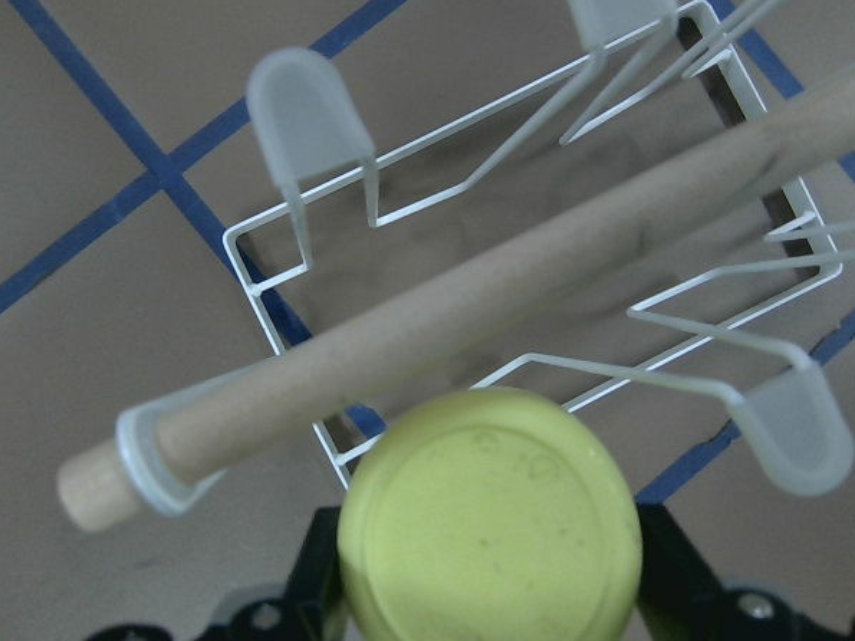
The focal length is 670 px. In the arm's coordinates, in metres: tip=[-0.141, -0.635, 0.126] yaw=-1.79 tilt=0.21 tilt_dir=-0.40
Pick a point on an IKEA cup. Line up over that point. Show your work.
IKEA cup: pixel (489, 519)
Going straight down, the gripper lands at: (487, 536)
Offset right in the picture ~ -0.002 m
Offset up in the picture ~ 0.011 m
Picture right, in the arm's axes = (cos(yaw), sin(yaw)) = (cos(-1.79), sin(-1.79)) = (-0.217, -0.976)
Picture up, in the arm's axes = (-sin(yaw), cos(yaw)) = (0.976, -0.217)
Move = offset right * picture right + offset up * picture up = -0.002 * (-0.217, -0.976) + 0.011 * (0.976, -0.217) = (0.011, 0.000) m
Target = tip + move = (-0.141, -0.635) + (0.011, 0.000) = (-0.130, -0.635) m
Length of the move = sqrt(0.011**2 + 0.000**2) = 0.011 m
Lined up to begin with (within 0.02 m)? 0.011 < 0.02, so yes
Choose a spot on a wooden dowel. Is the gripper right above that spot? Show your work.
Wooden dowel: pixel (551, 246)
Going straight down, the gripper lands at: (487, 536)
Offset right in the picture ~ 0.007 m
Offset up in the picture ~ 0.061 m
Picture right, in the arm's axes = (cos(yaw), sin(yaw)) = (cos(-1.79), sin(-1.79)) = (-0.217, -0.976)
Picture up, in the arm's axes = (-sin(yaw), cos(yaw)) = (0.976, -0.217)
Move = offset right * picture right + offset up * picture up = 0.007 * (-0.217, -0.976) + 0.061 * (0.976, -0.217) = (0.058, -0.020) m
Target = tip + move = (-0.141, -0.635) + (0.058, -0.020) = (-0.083, -0.655) m
Length of the move = sqrt(0.058**2 + (-0.020)**2) = 0.061 m
Lined up (within 0.02 m)? 0.061 >= 0.02, so no
